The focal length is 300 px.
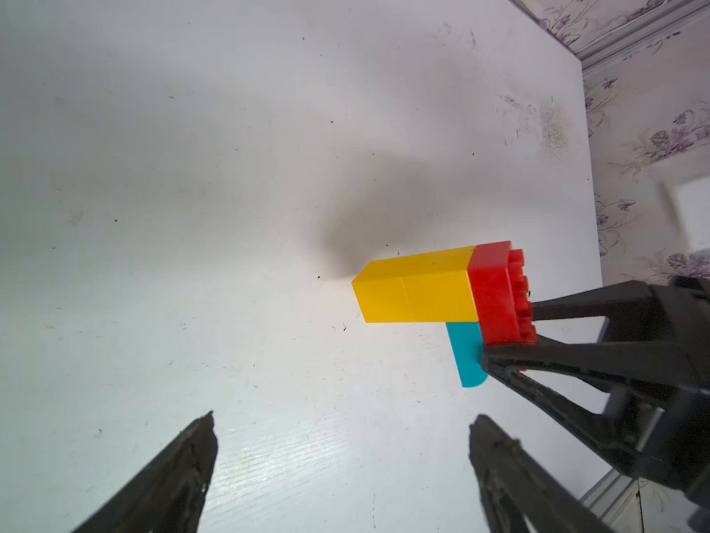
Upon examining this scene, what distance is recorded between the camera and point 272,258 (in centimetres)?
22.4

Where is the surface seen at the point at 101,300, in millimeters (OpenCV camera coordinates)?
(-145, 18, 165)

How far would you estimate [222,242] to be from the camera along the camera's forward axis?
204 millimetres

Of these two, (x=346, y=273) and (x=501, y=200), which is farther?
(x=501, y=200)

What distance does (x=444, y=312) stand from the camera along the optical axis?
0.615 feet

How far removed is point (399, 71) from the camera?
0.31 metres

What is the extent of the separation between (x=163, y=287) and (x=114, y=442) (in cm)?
8.4

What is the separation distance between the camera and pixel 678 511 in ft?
1.85

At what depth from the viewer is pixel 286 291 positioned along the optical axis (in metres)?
0.23

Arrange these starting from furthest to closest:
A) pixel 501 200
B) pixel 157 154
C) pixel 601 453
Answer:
pixel 501 200
pixel 157 154
pixel 601 453

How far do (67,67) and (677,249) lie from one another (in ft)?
2.78

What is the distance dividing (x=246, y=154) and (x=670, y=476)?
0.938ft

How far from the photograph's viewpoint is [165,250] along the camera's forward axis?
18.5cm

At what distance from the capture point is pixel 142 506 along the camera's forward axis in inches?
2.45

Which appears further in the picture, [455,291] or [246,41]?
[246,41]

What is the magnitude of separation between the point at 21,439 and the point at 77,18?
0.22m

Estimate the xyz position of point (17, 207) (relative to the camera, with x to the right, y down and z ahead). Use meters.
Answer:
(-0.177, -0.029, 0.148)

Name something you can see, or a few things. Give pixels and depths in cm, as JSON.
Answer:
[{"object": "yellow bar", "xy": [416, 292], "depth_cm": 19.2}, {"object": "red brick", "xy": [493, 285], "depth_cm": 16.6}, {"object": "teal brick", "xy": [467, 356], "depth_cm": 19.8}]
